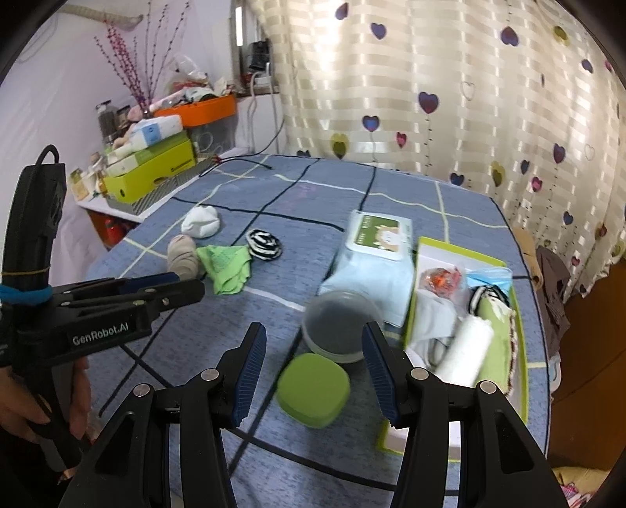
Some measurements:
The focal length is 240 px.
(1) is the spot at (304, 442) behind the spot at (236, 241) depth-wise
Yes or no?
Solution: no
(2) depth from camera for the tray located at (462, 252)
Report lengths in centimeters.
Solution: Approximately 31.0 cm.
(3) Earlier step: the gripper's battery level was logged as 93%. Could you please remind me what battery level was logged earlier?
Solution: 93%
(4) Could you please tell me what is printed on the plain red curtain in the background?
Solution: The curtain is cream, with colourful hearts.
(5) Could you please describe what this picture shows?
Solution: A gripper with open black jaws faces a bed or table covered in blue checked fabric, with a round container, its green lid, small cloth items, a pack of wipes and a green-edged box of supplies on it, in front of a heart-patterned curtain.
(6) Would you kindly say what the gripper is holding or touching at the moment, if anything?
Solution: The gripper's jaws are open and aren't holding anything.
